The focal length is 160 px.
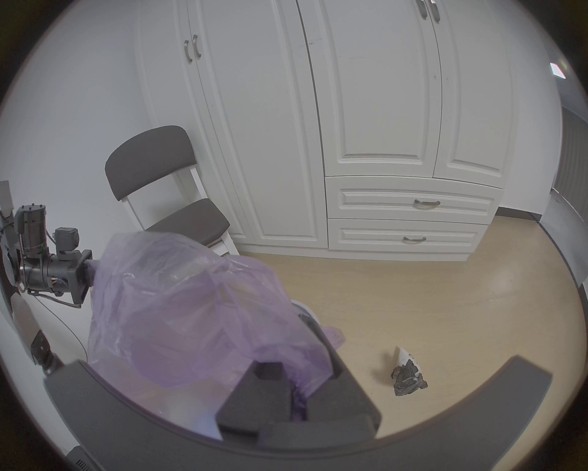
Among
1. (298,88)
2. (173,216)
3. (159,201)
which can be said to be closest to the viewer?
(298,88)

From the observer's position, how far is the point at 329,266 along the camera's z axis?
2.583 feet

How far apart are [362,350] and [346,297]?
22.6 cm

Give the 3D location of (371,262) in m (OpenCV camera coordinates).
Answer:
(0.398, 0.131, 0.755)

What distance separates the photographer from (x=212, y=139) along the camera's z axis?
536 mm

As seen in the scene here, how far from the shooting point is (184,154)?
1.740ft

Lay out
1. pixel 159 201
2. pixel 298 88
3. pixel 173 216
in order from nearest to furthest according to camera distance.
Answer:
pixel 298 88
pixel 173 216
pixel 159 201

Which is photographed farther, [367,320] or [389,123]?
[367,320]

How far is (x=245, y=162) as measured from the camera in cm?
58.0

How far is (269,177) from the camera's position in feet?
1.972

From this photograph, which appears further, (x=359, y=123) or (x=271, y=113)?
(x=271, y=113)

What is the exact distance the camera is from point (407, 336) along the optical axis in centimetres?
44.7

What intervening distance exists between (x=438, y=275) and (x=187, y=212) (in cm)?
116.0

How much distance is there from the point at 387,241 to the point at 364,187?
28.8cm

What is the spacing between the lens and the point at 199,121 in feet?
1.614

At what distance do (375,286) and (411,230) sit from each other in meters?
0.289

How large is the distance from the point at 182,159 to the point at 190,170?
2.38 inches

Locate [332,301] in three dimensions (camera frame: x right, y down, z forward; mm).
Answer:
(167, 278, 634)

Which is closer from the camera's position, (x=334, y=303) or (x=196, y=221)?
(x=196, y=221)

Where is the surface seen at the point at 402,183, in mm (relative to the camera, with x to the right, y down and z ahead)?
(384, -185, 478)

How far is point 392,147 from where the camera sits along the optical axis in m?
0.419

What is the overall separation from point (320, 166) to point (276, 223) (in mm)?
335

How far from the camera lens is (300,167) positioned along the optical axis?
0.546m
